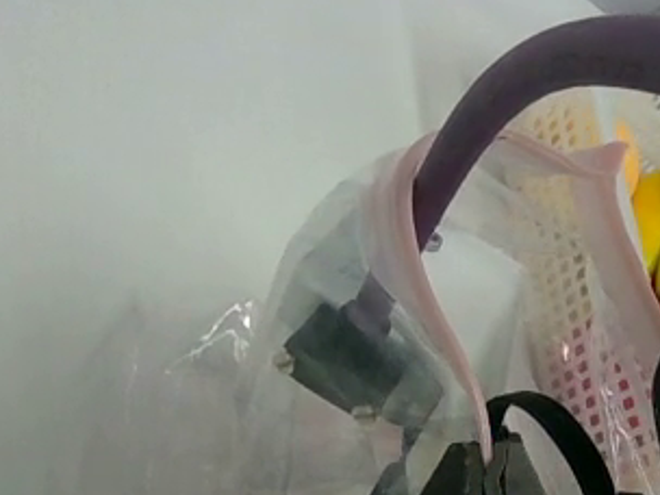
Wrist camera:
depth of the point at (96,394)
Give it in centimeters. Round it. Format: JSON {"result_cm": 32}
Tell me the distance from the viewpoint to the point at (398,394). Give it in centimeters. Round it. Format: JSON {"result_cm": 17}
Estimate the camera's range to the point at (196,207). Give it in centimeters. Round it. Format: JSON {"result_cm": 39}
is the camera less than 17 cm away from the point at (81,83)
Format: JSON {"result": false}
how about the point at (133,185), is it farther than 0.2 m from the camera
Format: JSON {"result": true}
